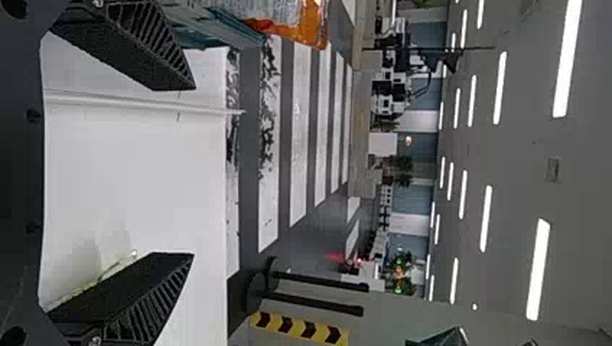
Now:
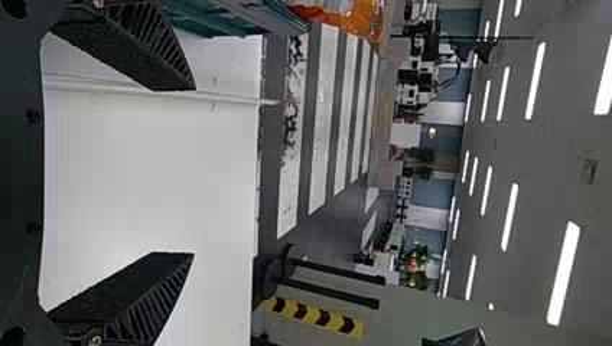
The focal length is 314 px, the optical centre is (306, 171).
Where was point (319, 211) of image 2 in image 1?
[301, 222]
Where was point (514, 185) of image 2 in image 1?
[488, 187]
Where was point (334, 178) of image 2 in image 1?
[314, 188]
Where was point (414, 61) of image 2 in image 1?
[387, 72]
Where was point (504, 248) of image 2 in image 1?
[483, 249]
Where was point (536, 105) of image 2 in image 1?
[502, 111]
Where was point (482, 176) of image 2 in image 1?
[458, 181]
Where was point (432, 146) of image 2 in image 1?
[409, 154]
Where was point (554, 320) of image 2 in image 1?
[533, 315]
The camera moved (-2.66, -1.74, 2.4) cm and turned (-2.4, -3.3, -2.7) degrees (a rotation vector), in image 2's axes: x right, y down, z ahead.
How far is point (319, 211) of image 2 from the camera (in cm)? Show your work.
In image 1: (301, 222)
Lens distortion: small
Without the rotation = (301, 222) rotated by (2.4, 3.3, 2.7) degrees = (317, 209)
Parallax in x = 317 - 319 = -2 px, too small to triangulate
Estimated depth ≈ 367.6 cm
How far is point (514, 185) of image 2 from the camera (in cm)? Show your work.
In image 1: (488, 187)
Lens distortion: small
Without the rotation = (488, 187) rotated by (2.4, 3.3, 2.7) degrees = (512, 183)
Parallax in x = 512 - 514 = -2 px, too small to triangulate
Estimated depth ≈ 554.9 cm
